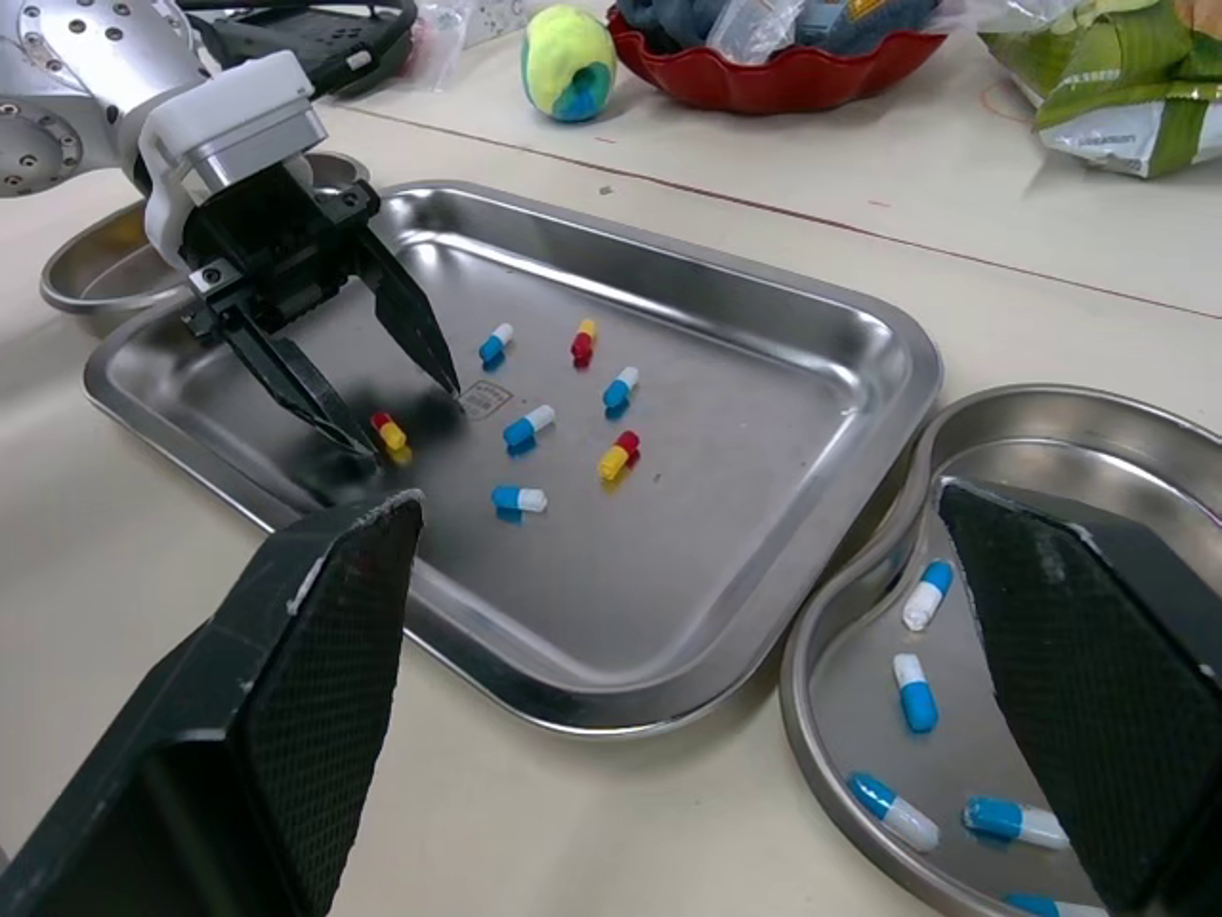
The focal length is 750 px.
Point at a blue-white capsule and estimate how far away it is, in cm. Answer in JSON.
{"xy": [919, 702], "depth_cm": 18.8}
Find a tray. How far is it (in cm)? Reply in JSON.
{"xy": [608, 616], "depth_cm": 22.3}
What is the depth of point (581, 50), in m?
0.460
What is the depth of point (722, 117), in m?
0.487
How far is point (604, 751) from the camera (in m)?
0.190
